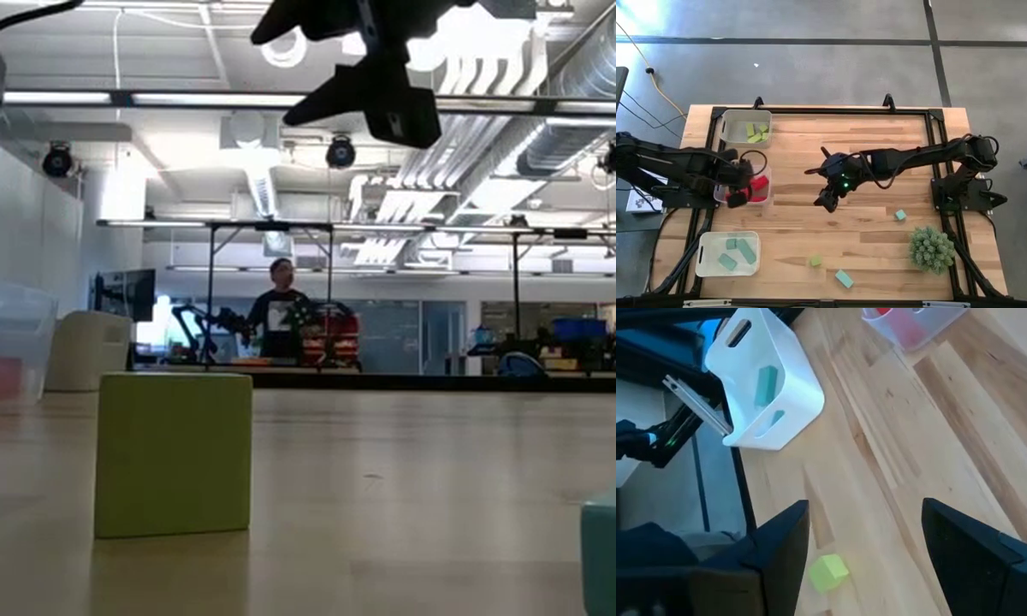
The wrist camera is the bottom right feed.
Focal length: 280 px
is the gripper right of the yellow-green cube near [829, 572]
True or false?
True
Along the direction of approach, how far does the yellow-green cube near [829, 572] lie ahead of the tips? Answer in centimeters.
14.6 centimeters
